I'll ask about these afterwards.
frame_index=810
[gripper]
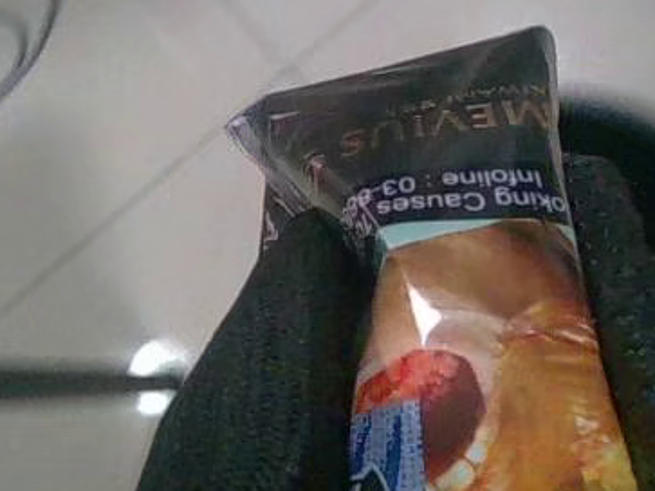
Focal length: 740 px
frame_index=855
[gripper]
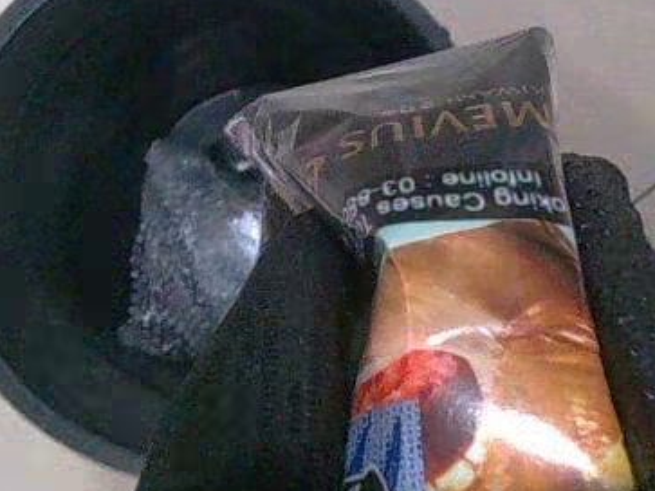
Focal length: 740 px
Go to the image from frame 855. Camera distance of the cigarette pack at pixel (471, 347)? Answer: roughly 2.5 in
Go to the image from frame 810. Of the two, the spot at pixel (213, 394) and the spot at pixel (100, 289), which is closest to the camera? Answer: the spot at pixel (213, 394)
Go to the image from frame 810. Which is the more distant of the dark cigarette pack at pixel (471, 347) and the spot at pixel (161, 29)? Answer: the spot at pixel (161, 29)
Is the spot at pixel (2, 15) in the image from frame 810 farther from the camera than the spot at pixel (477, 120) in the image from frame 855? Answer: yep
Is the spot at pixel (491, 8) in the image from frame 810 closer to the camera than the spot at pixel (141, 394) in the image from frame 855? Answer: nope
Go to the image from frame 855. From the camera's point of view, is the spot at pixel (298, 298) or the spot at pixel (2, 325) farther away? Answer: the spot at pixel (2, 325)
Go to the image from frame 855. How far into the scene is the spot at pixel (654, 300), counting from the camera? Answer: roughly 2.7 in
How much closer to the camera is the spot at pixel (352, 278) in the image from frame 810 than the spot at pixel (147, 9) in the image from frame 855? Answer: 11.3 in
